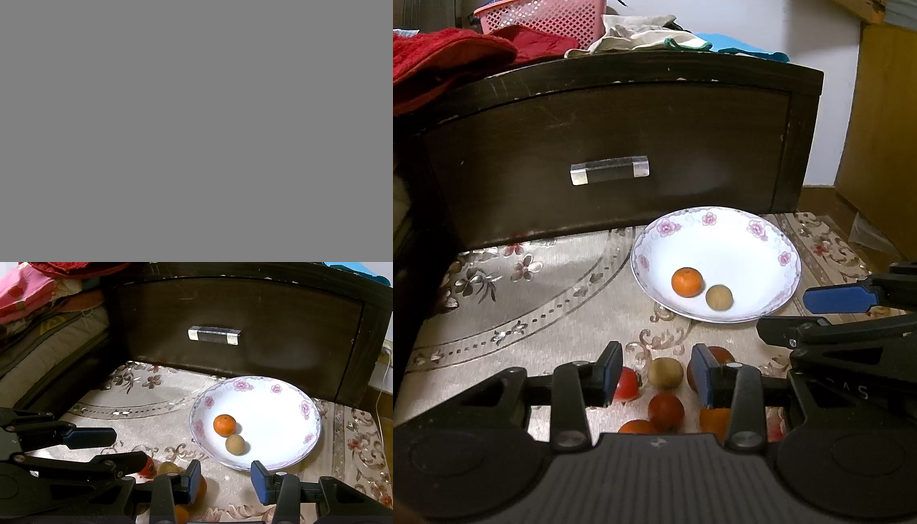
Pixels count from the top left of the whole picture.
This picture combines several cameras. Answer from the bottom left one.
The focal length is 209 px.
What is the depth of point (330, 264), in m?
0.309
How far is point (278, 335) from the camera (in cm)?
29.9
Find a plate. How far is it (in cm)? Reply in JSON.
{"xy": [284, 455], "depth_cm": 25.2}
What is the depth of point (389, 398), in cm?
62.2
